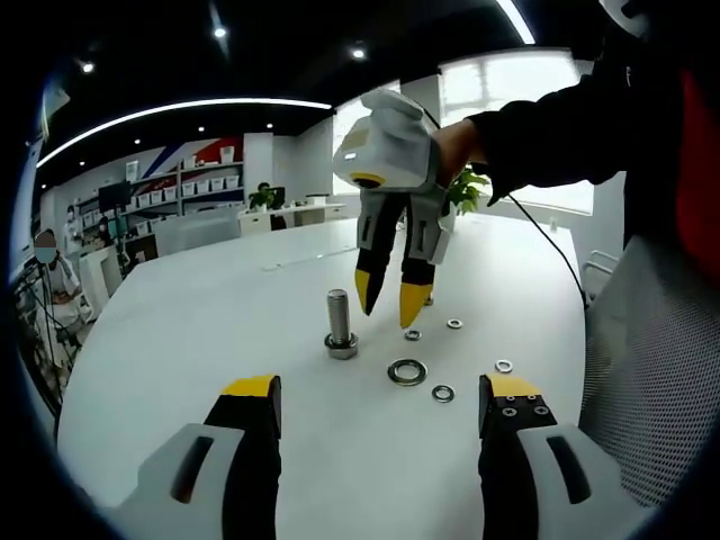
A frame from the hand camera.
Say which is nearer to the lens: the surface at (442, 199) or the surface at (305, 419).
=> It looks like the surface at (305, 419) is nearer.
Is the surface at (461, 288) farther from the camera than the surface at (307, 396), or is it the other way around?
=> The surface at (461, 288), I'd say.
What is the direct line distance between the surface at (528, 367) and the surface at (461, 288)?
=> roughly 20.9 cm
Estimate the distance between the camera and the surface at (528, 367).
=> Approximately 19.2 cm.
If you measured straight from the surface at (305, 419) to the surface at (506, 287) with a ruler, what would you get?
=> Straight line: 38.7 cm.
